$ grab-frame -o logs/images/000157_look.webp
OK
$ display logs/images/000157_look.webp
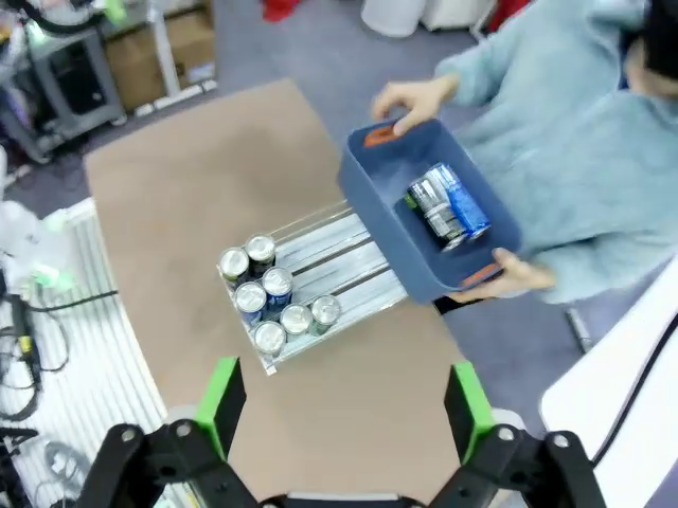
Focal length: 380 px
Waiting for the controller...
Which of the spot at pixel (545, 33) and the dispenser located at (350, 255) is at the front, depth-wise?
the spot at pixel (545, 33)
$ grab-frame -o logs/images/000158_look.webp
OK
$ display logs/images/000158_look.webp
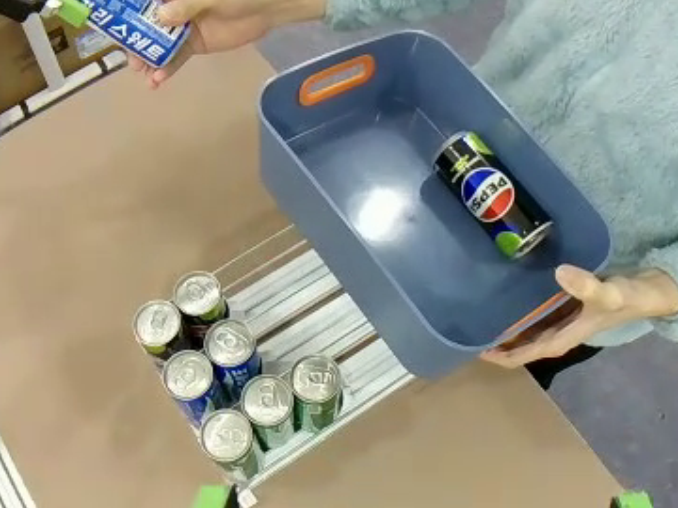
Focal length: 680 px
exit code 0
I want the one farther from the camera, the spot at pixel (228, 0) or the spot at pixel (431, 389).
the spot at pixel (431, 389)
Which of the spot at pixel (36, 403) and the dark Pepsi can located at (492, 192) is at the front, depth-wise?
the dark Pepsi can located at (492, 192)
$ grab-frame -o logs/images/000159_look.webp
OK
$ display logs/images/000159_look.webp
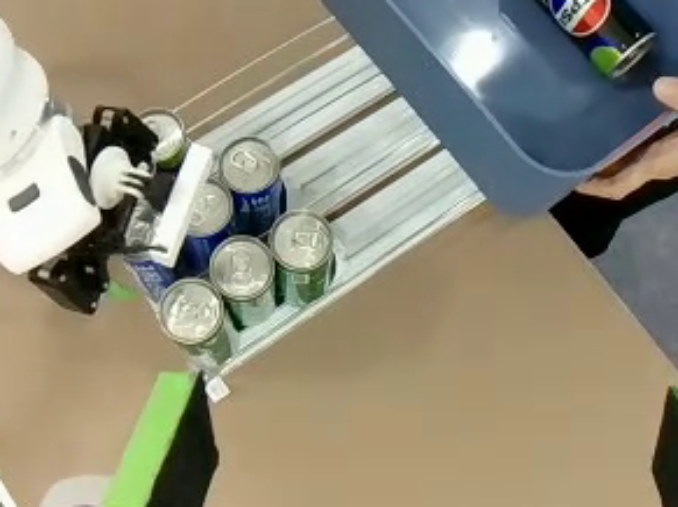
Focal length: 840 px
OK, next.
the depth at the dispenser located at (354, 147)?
around 84 cm
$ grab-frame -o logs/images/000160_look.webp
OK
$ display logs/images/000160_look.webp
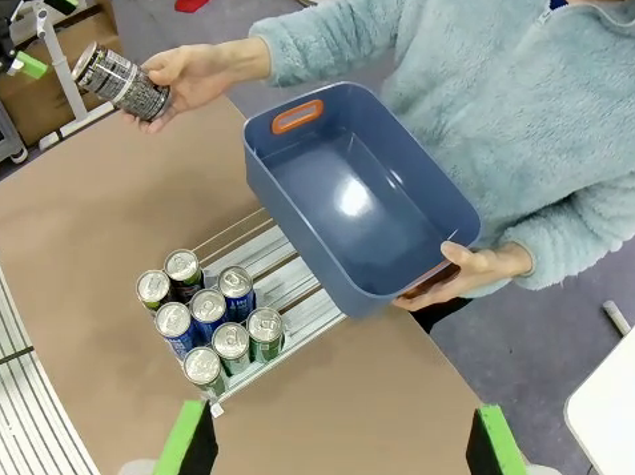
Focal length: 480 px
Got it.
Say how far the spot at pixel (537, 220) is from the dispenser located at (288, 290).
around 43 cm
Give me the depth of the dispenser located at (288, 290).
around 83 cm
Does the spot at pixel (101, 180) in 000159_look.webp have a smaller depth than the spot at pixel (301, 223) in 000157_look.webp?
yep
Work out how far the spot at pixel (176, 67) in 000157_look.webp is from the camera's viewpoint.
around 172 cm
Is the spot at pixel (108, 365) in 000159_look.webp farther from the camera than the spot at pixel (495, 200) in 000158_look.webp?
yep
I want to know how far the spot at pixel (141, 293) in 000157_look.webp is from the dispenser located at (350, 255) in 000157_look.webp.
around 45 cm
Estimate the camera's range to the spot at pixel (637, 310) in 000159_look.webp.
around 175 cm
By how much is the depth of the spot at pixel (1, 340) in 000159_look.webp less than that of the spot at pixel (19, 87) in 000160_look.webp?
89 cm
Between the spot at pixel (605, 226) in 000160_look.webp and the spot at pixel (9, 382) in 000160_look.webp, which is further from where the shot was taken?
the spot at pixel (9, 382) in 000160_look.webp
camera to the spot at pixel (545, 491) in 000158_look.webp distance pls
around 74 cm
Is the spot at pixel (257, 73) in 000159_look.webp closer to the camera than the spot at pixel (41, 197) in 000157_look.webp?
yep
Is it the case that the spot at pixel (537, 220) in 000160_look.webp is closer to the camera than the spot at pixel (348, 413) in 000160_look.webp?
yep
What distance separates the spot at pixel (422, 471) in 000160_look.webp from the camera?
around 70 cm
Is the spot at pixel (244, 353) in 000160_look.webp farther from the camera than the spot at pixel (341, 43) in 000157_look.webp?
nope
